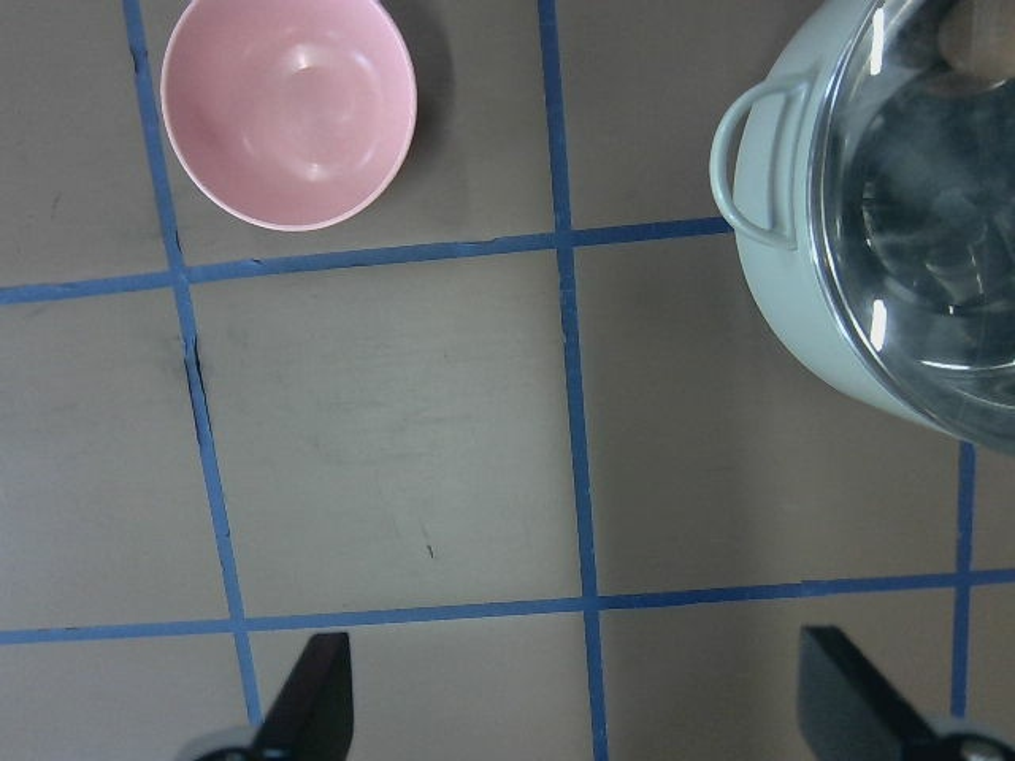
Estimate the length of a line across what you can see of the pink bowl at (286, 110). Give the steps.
Actual size ≈ 13.4 cm
Edge pixels: (162, 115), (416, 115)
Apparent size = 416 − 162 = 254 px
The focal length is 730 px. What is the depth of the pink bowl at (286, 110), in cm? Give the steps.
Depth = focal length × actual size / apparent size = 730 × 13.4 / 254 = 38.5 cm
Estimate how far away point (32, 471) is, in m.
0.485
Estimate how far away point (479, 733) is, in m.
0.506
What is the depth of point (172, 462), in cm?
47.9
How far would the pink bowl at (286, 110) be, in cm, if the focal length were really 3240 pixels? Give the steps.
Depth = focal length × actual size / apparent size = 3240 × 13.4 / 254 = 170.9 cm
